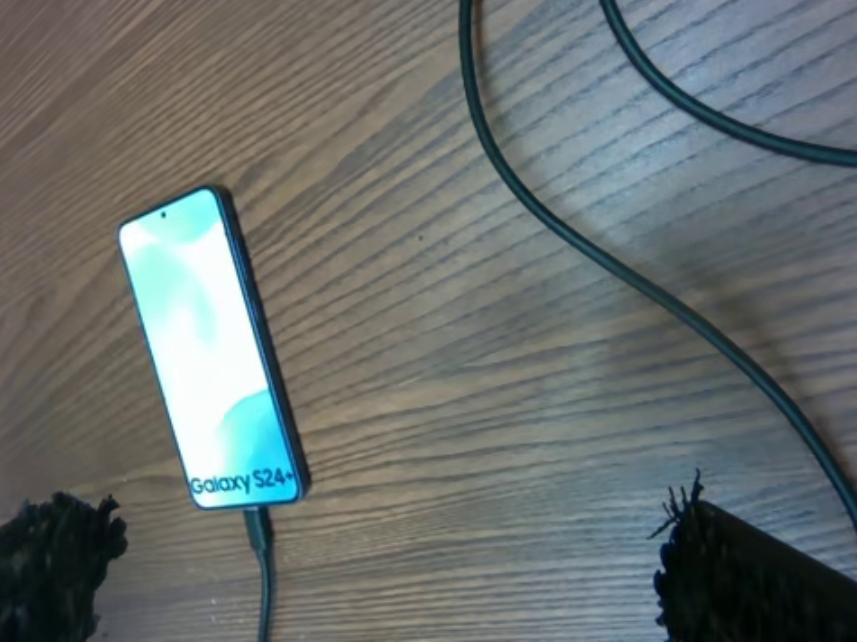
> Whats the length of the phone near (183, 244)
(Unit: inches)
approx. 6.2 in
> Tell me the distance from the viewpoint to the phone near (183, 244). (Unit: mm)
approx. 289 mm
